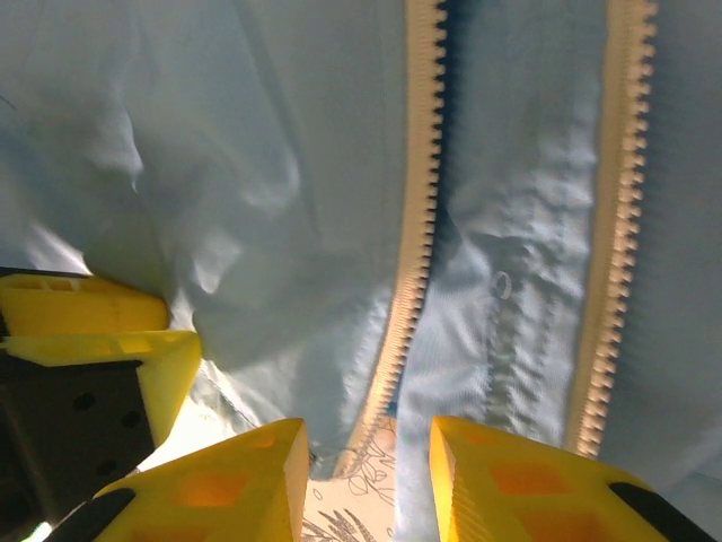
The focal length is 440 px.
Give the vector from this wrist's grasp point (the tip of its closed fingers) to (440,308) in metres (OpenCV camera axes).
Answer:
(0.021, -0.024, 0.037)

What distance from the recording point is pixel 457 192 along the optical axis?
12.0cm

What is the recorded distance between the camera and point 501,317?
11.6cm

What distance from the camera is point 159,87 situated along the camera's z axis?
156 millimetres

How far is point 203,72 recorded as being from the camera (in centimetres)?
14.5

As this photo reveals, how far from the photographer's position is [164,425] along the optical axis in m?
0.15

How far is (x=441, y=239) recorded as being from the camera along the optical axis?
0.417 feet

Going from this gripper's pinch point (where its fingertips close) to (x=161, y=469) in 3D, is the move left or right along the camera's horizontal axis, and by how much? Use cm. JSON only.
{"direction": "left", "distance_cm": 3.4}

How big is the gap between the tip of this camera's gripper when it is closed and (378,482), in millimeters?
98

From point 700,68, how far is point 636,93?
1.4 cm

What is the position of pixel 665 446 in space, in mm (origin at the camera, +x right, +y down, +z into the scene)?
(78, 46, 113)

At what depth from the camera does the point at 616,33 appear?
87 mm

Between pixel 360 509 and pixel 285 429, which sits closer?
pixel 285 429

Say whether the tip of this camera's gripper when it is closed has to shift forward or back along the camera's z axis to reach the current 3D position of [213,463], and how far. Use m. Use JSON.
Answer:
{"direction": "back", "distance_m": 0.022}

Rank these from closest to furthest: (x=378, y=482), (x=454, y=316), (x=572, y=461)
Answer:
(x=572, y=461) < (x=454, y=316) < (x=378, y=482)

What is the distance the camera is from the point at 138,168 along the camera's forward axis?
0.572 feet

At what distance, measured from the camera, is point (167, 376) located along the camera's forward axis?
0.15m

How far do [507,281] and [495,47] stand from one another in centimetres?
5.7

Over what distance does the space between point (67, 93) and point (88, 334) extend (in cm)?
10.5

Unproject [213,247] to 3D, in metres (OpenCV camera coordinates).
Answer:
(-0.054, -0.008, 0.158)

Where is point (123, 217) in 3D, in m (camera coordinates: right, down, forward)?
(-0.102, -0.022, 0.185)

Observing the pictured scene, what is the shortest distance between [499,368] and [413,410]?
0.04 m

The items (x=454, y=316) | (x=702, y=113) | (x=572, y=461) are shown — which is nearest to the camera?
(x=572, y=461)

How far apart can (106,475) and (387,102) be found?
143 mm

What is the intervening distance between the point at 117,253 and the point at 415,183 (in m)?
0.14

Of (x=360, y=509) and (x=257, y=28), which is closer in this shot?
(x=257, y=28)

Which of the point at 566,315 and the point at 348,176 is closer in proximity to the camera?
the point at 566,315
